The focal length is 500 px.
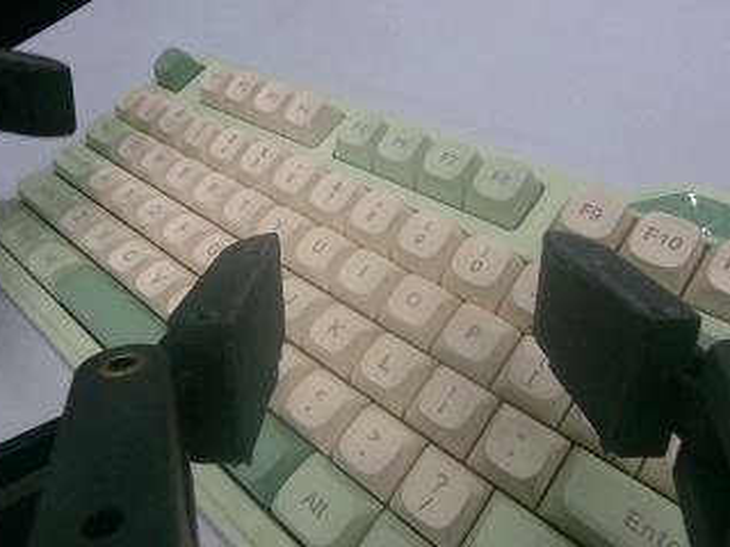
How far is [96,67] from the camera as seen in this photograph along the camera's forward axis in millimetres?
337

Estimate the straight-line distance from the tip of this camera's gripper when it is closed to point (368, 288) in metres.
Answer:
0.03

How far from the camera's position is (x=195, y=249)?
0.561ft

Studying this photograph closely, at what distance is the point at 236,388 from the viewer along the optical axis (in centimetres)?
7.3

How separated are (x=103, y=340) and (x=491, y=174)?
13.5 cm

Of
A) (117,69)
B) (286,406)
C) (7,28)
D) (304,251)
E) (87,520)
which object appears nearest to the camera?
(87,520)

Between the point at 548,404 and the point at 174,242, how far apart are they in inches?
5.19

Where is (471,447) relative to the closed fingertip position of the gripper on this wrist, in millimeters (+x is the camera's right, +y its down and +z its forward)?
(14, 34, 3)

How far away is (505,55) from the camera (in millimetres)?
248

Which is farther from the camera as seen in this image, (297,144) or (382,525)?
(297,144)

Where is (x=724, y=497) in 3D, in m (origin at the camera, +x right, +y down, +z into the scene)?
(0.045, 0.028, 0.061)

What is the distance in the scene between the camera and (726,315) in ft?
0.38

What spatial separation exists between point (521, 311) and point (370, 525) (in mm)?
64

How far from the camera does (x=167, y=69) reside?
0.776 feet

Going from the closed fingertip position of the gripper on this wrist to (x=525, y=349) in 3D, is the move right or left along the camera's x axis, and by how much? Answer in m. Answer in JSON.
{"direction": "right", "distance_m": 0.029}

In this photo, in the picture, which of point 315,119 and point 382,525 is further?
point 315,119

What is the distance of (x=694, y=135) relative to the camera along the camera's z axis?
19.2 centimetres

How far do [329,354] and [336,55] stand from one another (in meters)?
0.21

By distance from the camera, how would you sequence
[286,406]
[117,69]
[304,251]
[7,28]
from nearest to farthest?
[286,406]
[304,251]
[117,69]
[7,28]

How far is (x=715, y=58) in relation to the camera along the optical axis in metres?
0.21

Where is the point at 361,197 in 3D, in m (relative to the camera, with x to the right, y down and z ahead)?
(-0.001, -0.025, 0.165)

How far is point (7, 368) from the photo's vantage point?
199 millimetres

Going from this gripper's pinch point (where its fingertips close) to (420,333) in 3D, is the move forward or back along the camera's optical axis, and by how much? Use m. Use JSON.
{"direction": "forward", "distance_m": 0.022}

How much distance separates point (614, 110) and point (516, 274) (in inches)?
4.78

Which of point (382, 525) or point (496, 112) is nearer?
point (382, 525)

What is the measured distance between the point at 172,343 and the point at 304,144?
136 mm

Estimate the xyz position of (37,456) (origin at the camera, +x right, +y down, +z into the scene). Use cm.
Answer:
(-4.5, 2.5, 6.8)
